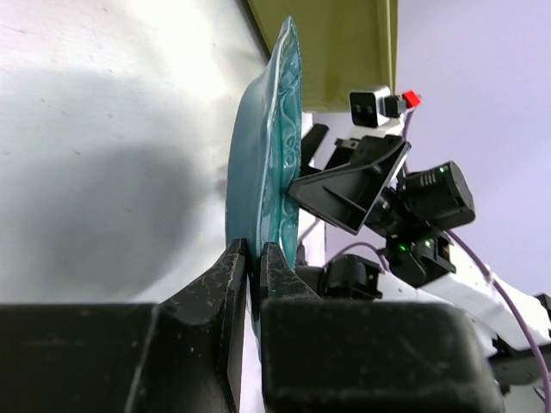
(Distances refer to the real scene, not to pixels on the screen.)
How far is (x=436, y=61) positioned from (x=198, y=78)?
553 millimetres

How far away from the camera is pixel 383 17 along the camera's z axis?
35.6 centimetres

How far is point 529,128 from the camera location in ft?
2.095

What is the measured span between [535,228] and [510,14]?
1.349ft

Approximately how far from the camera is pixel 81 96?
207mm

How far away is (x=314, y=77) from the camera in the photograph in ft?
1.560

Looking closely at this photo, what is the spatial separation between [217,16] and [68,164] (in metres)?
0.242

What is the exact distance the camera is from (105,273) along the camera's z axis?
0.755ft

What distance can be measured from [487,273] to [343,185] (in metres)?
0.288

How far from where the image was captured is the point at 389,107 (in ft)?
1.147

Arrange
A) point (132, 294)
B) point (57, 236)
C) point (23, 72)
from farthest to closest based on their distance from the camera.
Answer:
1. point (132, 294)
2. point (57, 236)
3. point (23, 72)

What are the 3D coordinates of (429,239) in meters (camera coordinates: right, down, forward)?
(0.187, 0.035, 0.392)

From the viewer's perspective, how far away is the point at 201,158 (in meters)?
0.338

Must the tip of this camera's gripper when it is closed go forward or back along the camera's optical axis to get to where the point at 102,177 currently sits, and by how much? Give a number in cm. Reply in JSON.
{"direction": "forward", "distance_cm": 7.6}

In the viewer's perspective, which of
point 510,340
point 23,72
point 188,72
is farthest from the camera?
point 510,340

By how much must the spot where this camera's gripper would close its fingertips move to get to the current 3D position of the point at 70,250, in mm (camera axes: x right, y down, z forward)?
(-116, 8, 55)

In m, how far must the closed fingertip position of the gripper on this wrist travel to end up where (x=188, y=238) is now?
0.186

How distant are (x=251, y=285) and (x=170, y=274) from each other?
178 mm

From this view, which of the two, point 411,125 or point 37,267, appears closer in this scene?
point 37,267

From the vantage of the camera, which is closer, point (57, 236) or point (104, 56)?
point (57, 236)

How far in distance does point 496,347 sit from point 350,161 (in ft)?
1.282

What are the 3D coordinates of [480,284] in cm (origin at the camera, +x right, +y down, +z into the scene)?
(27.2, 9.6, 43.0)

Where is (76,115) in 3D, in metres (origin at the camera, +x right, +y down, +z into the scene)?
(-0.118, -0.058, 0.205)

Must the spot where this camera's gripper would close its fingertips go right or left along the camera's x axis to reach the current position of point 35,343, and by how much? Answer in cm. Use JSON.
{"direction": "left", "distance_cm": 1.7}

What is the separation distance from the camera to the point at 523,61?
618 millimetres

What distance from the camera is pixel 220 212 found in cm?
37.6

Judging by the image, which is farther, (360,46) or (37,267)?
(360,46)
